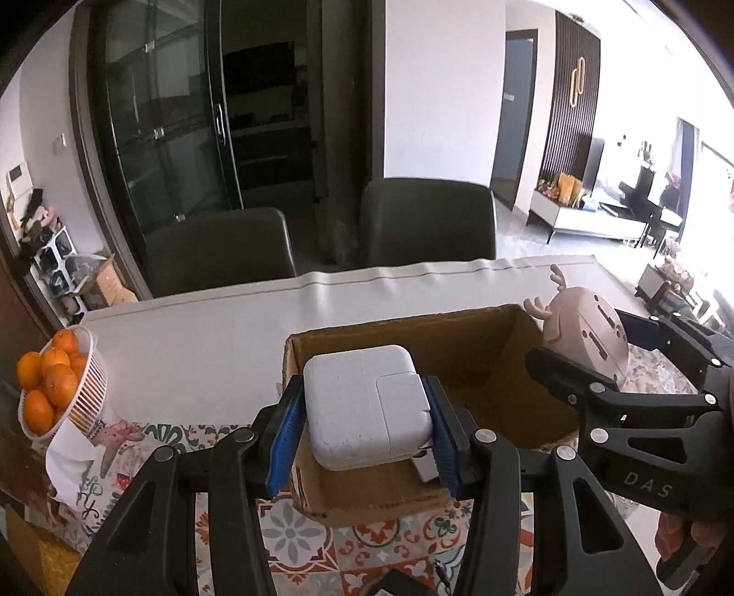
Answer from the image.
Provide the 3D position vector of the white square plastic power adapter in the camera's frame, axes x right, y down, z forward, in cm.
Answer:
(0.1, 3.4, 9.7)
